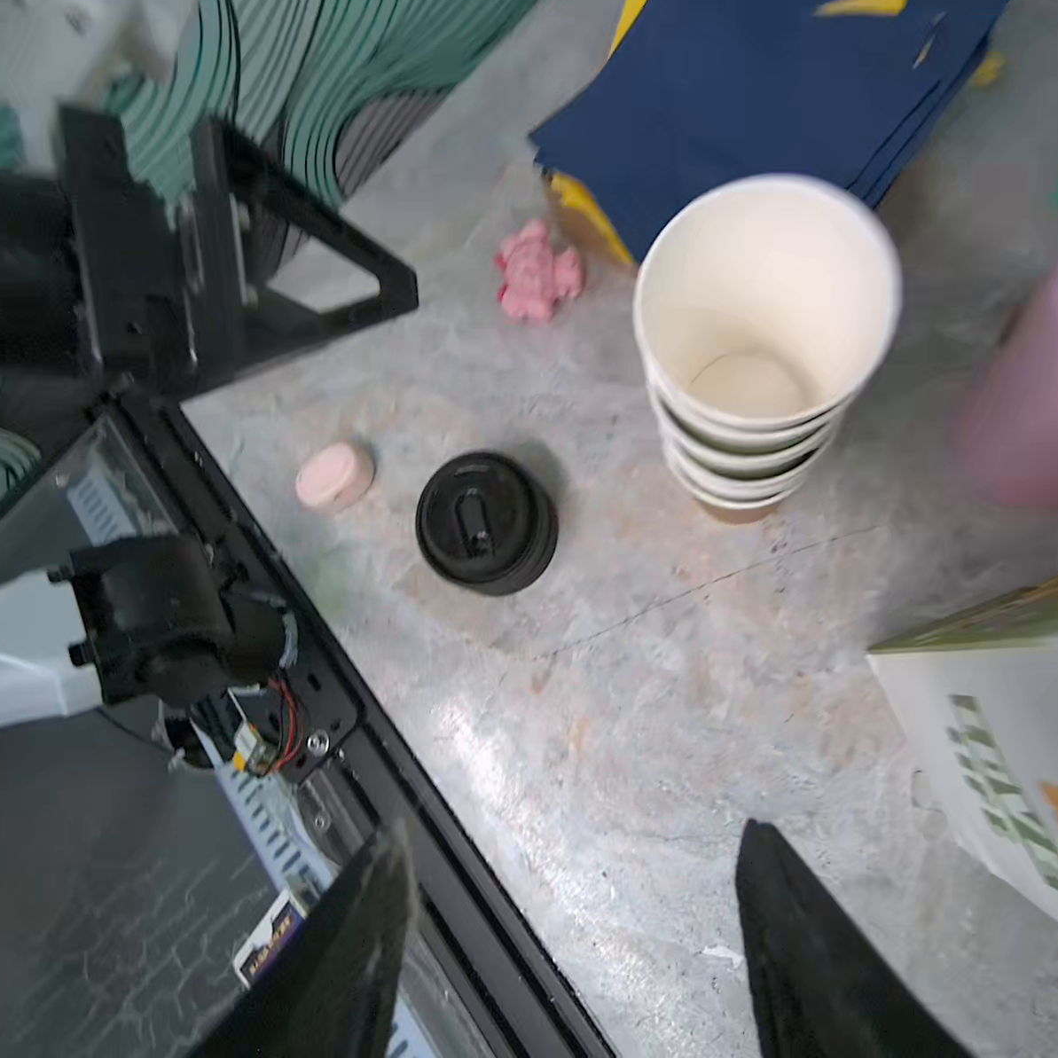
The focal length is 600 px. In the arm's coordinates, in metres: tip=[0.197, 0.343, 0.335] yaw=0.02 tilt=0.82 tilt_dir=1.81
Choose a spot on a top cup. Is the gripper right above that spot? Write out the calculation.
Top cup: pixel (768, 287)
Spot straight below the gripper: (678, 767)
Gap right in the picture ≈ 0.062 m
Gap up in the picture ≈ 0.188 m
Picture right, in the arm's axes = (cos(yaw), sin(yaw)) = (cos(0.02), sin(0.02)) = (1.000, 0.020)
Picture up, in the arm's axes = (-sin(yaw), cos(yaw)) = (-0.020, 1.000)
Move = gap right × picture right + gap up × picture up = 0.062 × (1.000, 0.020) + 0.188 × (-0.020, 1.000) = (0.058, 0.189) m
Target = tip + move = (0.197, 0.343) + (0.058, 0.189) = (0.255, 0.532) m
Length of the move = √(0.058² + 0.189²) = 0.198 m
Lined up (within 0.02 m)? 0.198 ≥ 0.02, so no
